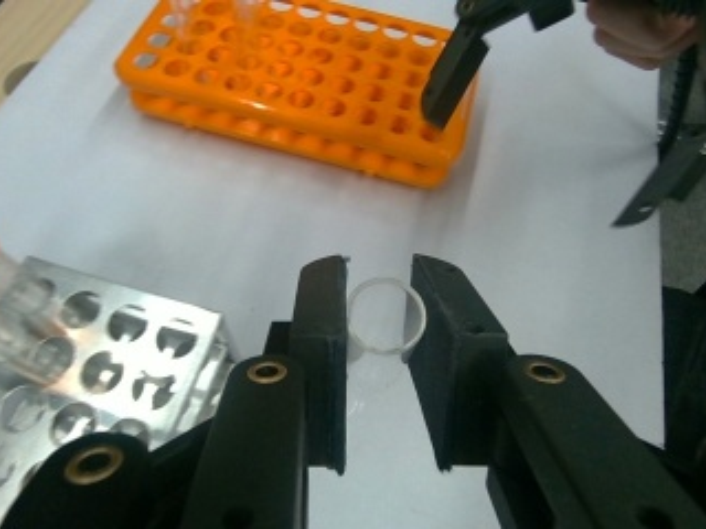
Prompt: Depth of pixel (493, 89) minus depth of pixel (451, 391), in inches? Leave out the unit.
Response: 12.8

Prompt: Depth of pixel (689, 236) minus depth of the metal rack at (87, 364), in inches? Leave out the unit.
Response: 39.8

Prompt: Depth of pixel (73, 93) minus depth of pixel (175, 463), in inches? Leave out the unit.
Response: 11.9

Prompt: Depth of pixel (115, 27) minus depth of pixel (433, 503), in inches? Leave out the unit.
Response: 5.6

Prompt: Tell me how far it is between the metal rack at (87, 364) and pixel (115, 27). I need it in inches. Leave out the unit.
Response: 13.0

